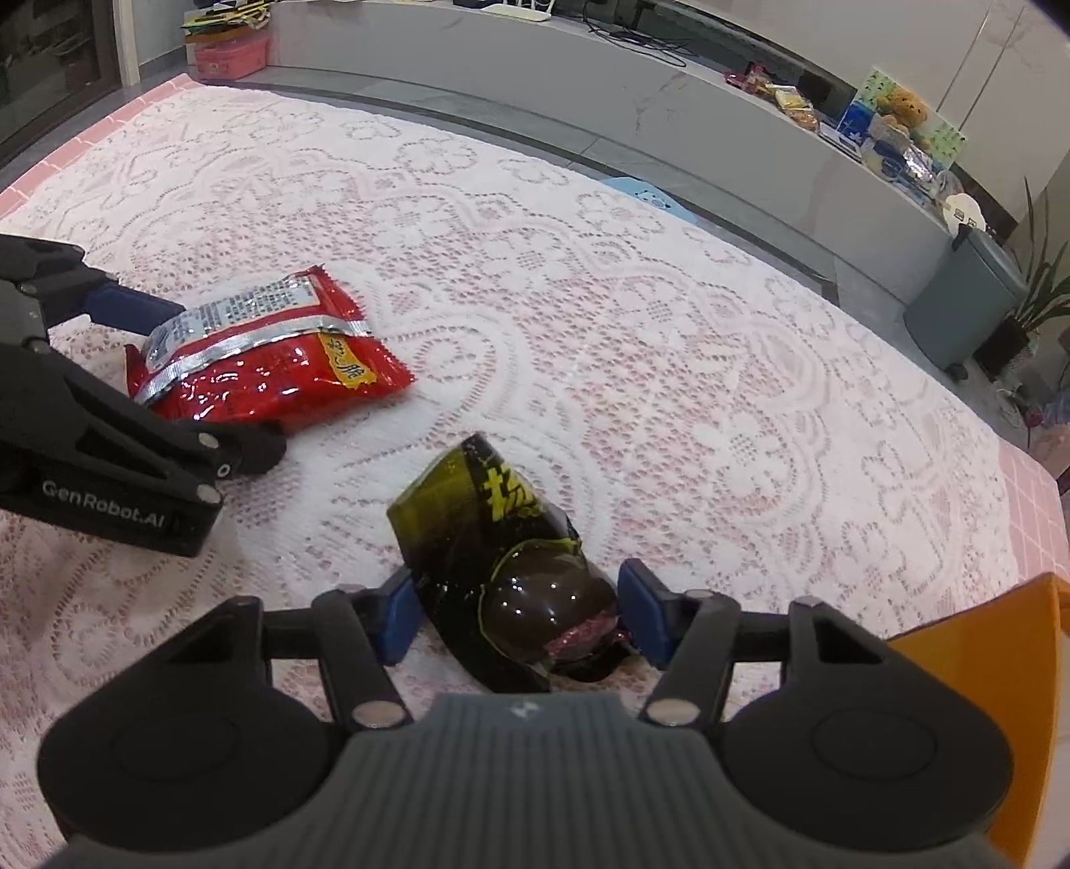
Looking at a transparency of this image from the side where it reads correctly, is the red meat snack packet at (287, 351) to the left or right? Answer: left
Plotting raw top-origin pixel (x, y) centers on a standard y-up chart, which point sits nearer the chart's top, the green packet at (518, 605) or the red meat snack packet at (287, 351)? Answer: the green packet
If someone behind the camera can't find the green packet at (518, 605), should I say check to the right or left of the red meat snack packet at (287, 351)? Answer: right
